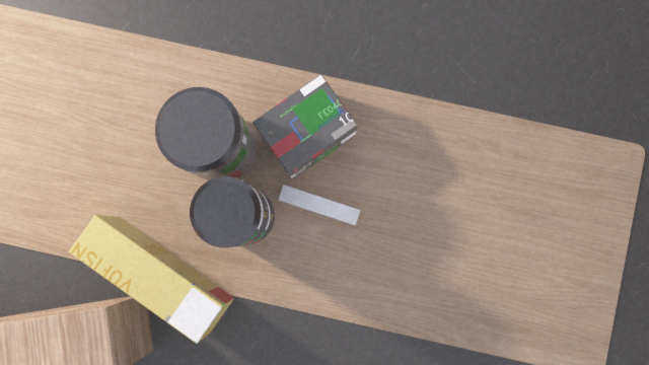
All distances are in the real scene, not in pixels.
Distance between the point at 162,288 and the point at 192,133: 13.8 cm
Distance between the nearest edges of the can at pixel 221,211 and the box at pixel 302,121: 2.8 cm
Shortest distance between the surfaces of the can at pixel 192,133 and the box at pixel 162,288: 7.4 cm
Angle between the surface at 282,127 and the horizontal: 0 deg
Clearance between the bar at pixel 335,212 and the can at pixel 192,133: 3.4 cm
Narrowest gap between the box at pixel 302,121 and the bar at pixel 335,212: 0.7 cm
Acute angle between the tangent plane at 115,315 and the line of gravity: 0 deg
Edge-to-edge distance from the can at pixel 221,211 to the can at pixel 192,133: 0.8 cm
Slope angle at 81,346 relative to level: 0 deg
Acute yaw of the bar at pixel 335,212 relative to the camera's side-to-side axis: 18 deg
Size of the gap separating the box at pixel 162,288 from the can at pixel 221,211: 4.2 cm
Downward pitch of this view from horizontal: 86 deg
